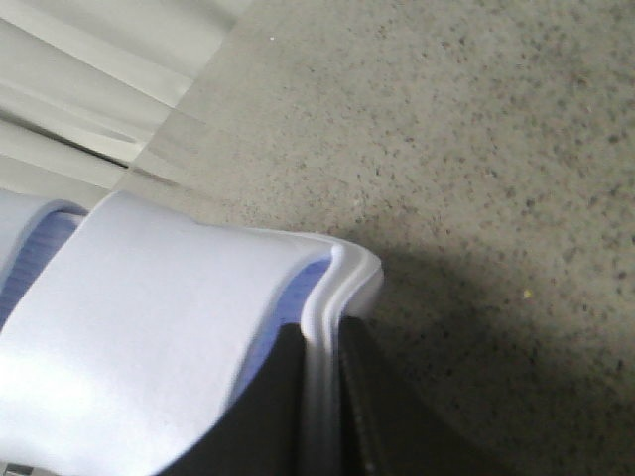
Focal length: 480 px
more remote of point (x=137, y=83) and point (x=254, y=427) = point (x=137, y=83)
more remote of point (x=363, y=178) and point (x=619, y=16) = point (x=363, y=178)
more remote of point (x=36, y=38) and point (x=68, y=311) = point (x=36, y=38)
Euclidean point (x=363, y=178)–point (x=137, y=83) = 0.559 m
